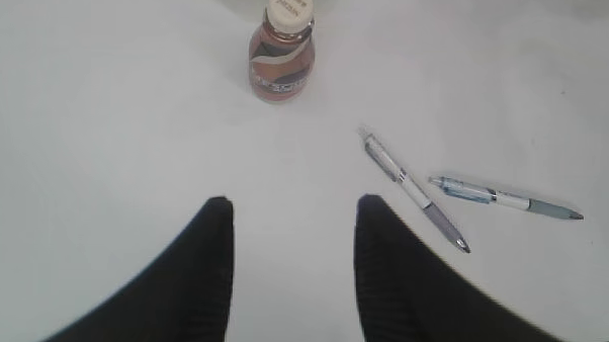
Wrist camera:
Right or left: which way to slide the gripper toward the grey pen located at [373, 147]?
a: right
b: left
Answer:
a: right
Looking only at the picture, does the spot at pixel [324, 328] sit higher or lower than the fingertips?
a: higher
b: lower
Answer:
b: lower
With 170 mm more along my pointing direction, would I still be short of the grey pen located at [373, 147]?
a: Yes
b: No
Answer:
a: Yes
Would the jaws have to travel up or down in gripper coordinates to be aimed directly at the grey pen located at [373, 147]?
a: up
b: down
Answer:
b: down
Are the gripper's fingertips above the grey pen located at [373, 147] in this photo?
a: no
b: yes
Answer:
a: no
